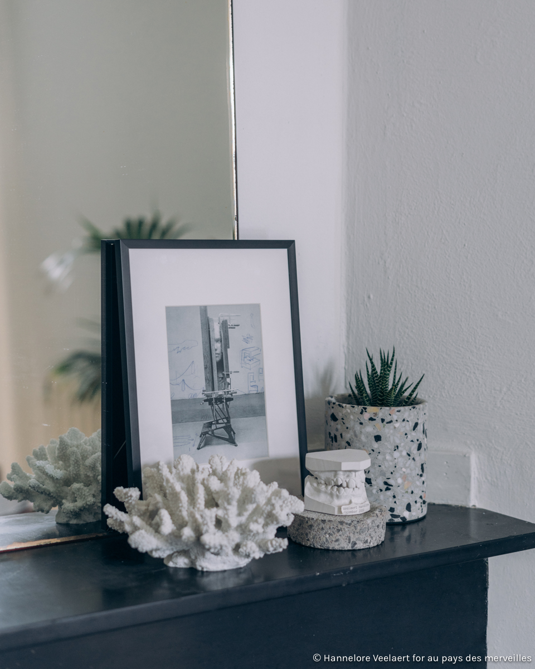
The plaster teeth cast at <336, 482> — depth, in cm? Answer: It's 93.6 cm away.
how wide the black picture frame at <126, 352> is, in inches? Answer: Approximately 9.9 in.
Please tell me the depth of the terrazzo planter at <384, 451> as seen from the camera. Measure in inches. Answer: About 38.9 in.
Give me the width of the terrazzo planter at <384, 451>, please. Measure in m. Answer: It's about 0.090 m across.
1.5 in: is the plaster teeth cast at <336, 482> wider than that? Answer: Yes.
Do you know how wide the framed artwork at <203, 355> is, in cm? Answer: Just about 22.1 cm.
